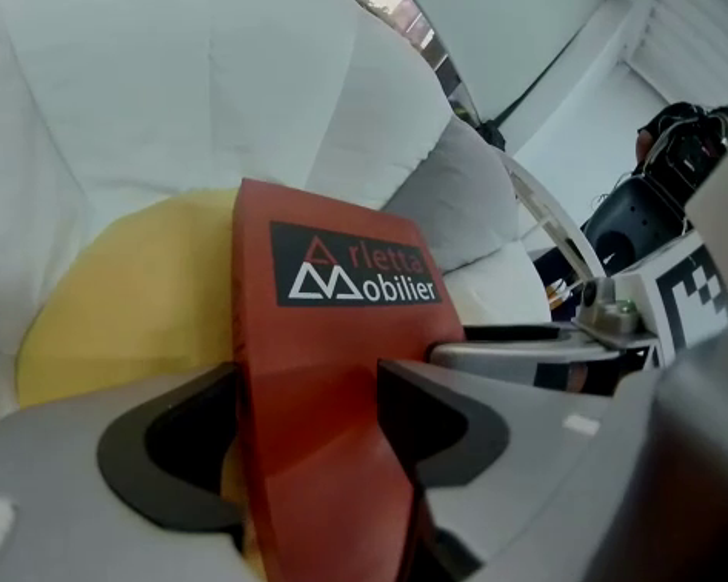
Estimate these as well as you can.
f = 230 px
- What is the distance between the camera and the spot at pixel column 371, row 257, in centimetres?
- 13.4 cm
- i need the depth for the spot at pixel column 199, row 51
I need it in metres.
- 0.111 m
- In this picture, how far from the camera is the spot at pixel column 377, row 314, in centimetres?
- 12.5 cm
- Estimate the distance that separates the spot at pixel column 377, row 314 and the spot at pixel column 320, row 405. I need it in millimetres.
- 53 mm
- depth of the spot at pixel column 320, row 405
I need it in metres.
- 0.095 m
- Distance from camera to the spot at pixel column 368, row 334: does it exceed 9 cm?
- yes
